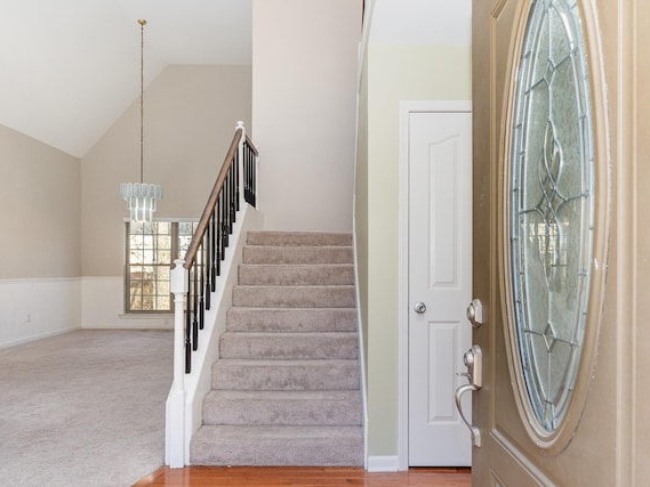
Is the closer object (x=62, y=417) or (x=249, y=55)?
(x=62, y=417)

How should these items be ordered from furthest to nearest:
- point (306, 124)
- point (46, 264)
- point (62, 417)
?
1. point (46, 264)
2. point (306, 124)
3. point (62, 417)

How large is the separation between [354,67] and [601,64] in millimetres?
5862

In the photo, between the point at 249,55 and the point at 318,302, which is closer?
the point at 318,302

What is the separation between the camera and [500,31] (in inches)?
41.1

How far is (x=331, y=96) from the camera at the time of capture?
243 inches

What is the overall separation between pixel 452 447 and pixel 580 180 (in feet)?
8.90

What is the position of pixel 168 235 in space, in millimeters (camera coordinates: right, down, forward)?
(-2665, -137, 9037)

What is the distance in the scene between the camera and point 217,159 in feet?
29.1

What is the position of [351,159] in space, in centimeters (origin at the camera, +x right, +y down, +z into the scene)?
(31, -99, 619)

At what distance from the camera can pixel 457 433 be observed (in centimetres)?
308

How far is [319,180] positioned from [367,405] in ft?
11.7

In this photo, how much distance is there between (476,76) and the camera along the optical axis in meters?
1.22

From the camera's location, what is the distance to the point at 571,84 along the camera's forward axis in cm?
75

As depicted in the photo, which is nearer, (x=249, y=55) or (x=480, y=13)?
(x=480, y=13)

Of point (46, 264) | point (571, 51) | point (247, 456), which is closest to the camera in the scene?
point (571, 51)

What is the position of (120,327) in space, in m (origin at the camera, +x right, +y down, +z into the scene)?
(-3.44, 1.42, 8.94)

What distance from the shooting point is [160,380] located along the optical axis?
16.8ft

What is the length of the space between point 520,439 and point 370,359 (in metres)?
2.16

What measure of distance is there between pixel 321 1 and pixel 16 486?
5.57m

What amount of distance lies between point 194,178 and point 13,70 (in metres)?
3.11

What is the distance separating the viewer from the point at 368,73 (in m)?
3.11

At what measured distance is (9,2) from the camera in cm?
552
